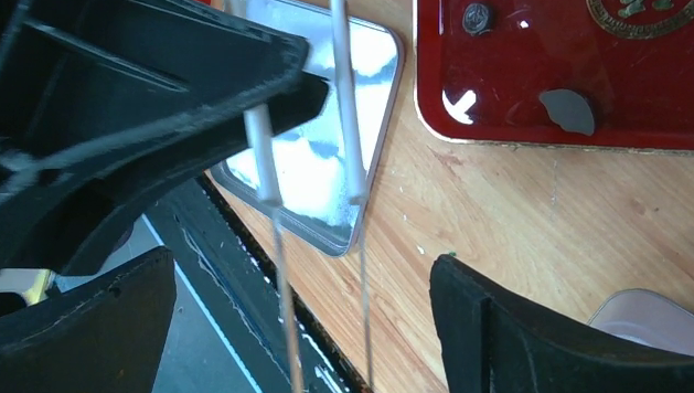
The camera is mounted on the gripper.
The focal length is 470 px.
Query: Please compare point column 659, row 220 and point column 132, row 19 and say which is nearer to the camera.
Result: point column 132, row 19
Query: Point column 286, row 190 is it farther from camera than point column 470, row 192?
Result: Yes.
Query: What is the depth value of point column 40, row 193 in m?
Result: 0.133
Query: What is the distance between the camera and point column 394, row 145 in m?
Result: 0.348
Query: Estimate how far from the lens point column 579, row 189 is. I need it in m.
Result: 0.279
